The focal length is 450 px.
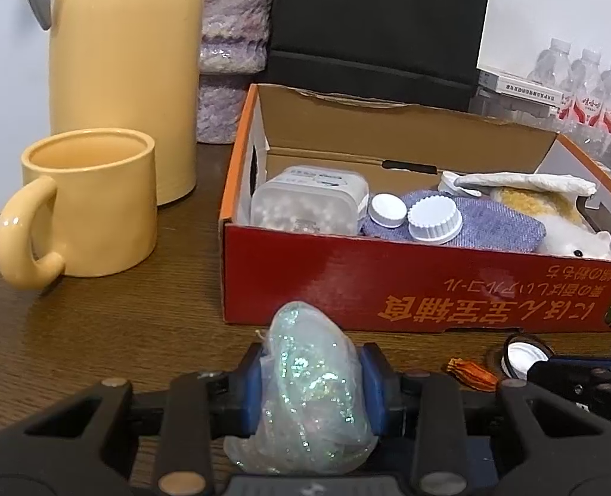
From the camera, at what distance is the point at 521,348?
0.24 m

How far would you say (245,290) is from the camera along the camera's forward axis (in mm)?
229

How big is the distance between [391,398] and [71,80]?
33.1 centimetres

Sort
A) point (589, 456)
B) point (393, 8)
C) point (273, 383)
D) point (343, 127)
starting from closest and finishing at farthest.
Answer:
1. point (589, 456)
2. point (273, 383)
3. point (343, 127)
4. point (393, 8)

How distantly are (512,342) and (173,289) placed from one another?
215mm

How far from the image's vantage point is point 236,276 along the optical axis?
223mm

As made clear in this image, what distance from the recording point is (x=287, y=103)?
1.289ft

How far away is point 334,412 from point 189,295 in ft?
0.55

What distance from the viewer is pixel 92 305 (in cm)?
24.6

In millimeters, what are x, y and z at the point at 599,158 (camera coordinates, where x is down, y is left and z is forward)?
(-146, -476, 594)

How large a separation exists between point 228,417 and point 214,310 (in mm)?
164

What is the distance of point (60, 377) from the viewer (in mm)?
193

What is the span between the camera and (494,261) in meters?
0.22

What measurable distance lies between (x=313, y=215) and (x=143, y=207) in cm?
11.3

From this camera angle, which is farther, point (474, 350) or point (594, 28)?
point (594, 28)

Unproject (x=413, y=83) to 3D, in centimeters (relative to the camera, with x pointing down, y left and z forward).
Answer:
(-20.1, -13.1, 50.3)

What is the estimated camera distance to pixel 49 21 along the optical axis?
275 mm

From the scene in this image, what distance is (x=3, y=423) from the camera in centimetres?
15.9

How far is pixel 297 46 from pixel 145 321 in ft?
1.28

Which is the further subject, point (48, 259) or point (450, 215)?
point (450, 215)

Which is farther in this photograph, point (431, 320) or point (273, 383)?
point (431, 320)

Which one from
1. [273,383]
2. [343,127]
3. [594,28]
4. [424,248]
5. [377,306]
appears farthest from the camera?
[594,28]

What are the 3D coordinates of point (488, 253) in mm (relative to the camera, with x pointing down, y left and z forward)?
(3, -95, 217)
